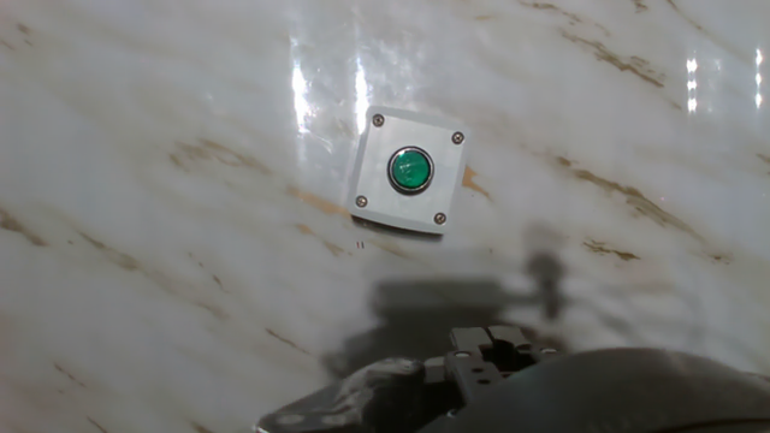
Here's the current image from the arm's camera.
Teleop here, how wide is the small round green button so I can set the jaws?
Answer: 0.03 meters
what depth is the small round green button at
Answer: 0.34 meters
